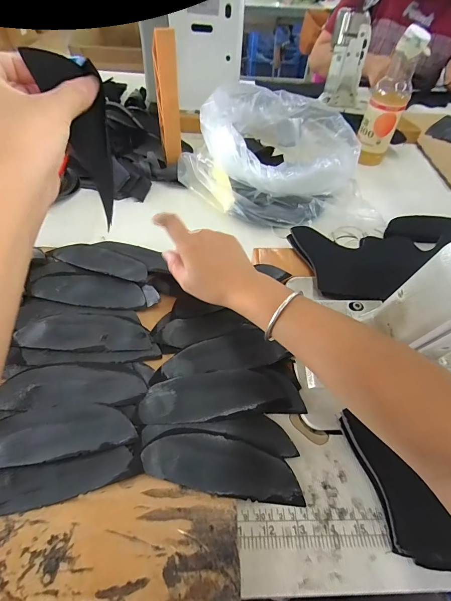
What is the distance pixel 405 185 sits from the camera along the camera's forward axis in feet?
1.99

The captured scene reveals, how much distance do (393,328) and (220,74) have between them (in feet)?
2.07

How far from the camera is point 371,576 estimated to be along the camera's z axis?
0.799 ft

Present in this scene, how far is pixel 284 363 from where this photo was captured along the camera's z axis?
333 millimetres

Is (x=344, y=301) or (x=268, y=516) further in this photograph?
(x=344, y=301)

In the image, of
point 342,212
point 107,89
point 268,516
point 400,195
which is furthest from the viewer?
point 107,89

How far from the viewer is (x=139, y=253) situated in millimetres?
428

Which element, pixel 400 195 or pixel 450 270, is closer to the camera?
pixel 450 270

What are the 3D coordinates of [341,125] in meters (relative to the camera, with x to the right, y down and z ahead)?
(0.190, -0.287, 0.516)

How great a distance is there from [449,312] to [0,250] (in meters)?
0.30

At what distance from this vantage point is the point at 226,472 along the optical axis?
10.87 inches

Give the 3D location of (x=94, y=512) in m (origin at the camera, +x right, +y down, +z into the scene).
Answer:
(-0.106, 0.171, 0.254)

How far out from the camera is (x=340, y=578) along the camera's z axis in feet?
0.79

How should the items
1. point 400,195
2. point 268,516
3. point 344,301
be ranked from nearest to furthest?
point 268,516 < point 344,301 < point 400,195

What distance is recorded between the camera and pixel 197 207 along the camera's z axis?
0.51 meters

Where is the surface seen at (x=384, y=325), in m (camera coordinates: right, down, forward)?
(0.158, 0.025, 0.313)

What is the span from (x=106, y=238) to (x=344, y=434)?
1.285ft

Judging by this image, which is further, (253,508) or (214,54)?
(214,54)

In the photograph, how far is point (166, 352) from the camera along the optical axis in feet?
1.11

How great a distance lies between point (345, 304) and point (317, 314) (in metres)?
0.11

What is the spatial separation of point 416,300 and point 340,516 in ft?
0.64

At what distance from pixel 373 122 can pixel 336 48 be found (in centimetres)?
25.0

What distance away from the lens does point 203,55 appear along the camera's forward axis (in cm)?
63.9
